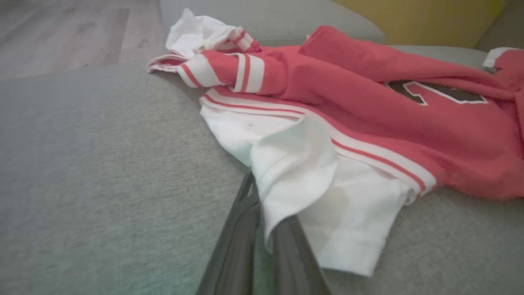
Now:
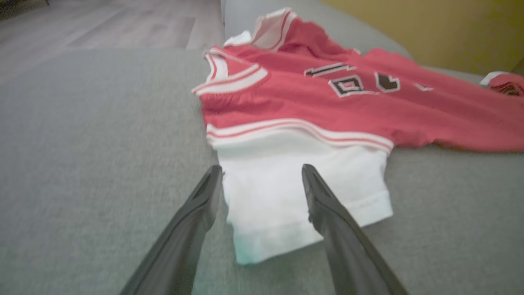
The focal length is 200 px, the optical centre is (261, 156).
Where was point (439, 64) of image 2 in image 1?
[412, 40]
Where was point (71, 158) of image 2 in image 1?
out of view
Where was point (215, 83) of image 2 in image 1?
moved
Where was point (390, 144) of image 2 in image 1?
moved
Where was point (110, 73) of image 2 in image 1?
out of view
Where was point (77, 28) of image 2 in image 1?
out of view
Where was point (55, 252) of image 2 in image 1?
out of view
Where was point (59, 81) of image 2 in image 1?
out of view
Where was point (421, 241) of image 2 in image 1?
out of view
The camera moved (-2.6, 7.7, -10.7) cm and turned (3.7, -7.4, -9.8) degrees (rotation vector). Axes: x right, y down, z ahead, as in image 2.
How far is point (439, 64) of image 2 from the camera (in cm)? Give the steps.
Same point in image 1: (412, 40)
Lens distortion: too large to triangulate
Depth ≈ 59.3 cm
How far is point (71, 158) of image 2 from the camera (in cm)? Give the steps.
Same point in image 1: out of view, so can't triangulate
Depth ≈ 14.2 cm
